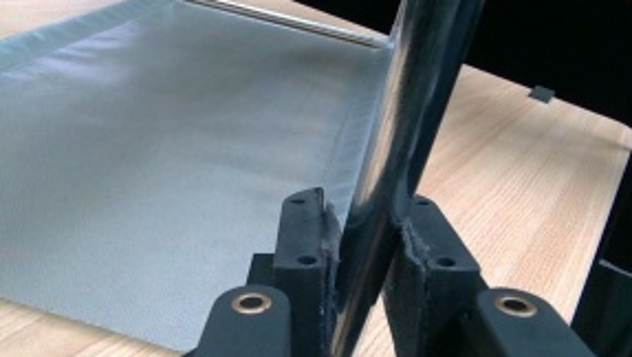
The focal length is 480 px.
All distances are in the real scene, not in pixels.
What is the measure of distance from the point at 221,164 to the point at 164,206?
2.01 inches

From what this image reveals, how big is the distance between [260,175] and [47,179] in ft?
0.346

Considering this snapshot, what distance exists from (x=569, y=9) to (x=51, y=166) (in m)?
0.974

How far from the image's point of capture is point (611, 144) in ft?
1.411

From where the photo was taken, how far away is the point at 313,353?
7.9 centimetres

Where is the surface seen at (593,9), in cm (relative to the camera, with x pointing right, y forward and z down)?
(51.3, 90.3, -31.1)

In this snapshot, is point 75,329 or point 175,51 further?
point 175,51

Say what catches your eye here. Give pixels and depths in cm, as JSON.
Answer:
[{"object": "chrome corner post", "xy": [415, 104], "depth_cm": 7.4}]

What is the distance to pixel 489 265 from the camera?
23.9 centimetres

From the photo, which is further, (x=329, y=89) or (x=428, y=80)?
(x=329, y=89)

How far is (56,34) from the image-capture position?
14.90 inches

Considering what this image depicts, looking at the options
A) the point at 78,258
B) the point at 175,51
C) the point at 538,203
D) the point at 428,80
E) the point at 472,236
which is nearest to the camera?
the point at 428,80

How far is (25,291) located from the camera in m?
0.167

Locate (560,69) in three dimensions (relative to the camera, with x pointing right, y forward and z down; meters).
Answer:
(0.483, 0.961, -0.215)

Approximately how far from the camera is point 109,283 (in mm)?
179

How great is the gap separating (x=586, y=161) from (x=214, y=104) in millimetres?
293

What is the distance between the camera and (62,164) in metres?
0.237

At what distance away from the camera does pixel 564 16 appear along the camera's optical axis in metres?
0.933
